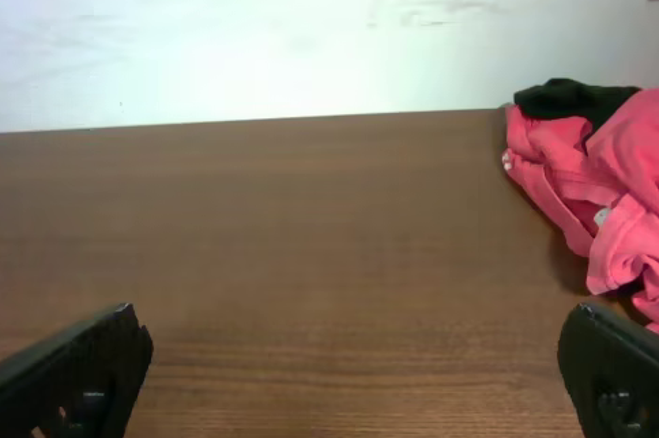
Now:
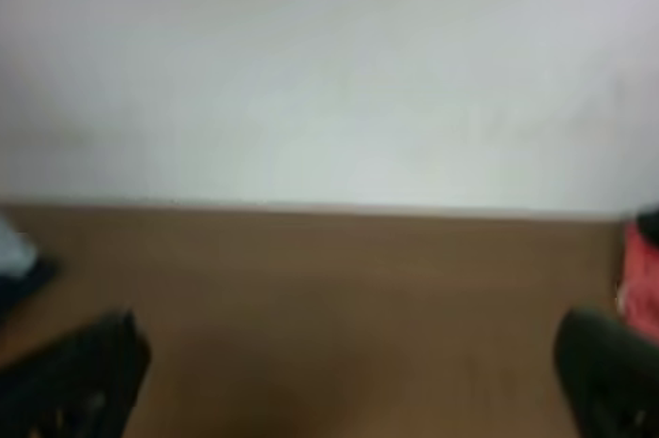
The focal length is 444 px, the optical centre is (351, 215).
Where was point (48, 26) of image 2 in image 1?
out of view
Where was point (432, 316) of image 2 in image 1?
[318, 198]
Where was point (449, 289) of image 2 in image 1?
[337, 174]
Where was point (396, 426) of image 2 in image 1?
[279, 293]
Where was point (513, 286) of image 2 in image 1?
[402, 166]
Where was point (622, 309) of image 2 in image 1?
[509, 166]
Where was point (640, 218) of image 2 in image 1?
[518, 95]
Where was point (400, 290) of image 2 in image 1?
[283, 180]
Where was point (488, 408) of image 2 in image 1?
[380, 264]
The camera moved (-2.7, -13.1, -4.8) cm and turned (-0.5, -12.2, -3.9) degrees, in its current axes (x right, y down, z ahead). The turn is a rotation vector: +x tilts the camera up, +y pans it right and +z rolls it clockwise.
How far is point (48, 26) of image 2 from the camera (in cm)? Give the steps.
Same point in image 1: out of view, so can't triangulate
Depth by eye ≈ 62.8 cm
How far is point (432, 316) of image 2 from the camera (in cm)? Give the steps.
Same point in image 1: (318, 198)
Lens distortion: small
Corrected for the turn = (318, 198) rotated by (0.5, 12.2, 3.9) degrees = (414, 195)
Disparity in y = 195 - 316 = -121 px
Pixels from centre = 195 - 215 = -20 px
Depth = (focal length * move down - pixels from centre * move ahead) / disparity = (444 * (-13.1) - (-20) * (-4.8)) / (-121) = (-5816.4 - 96) / (-121) = -5912.4 / (-121) = 48.9 cm
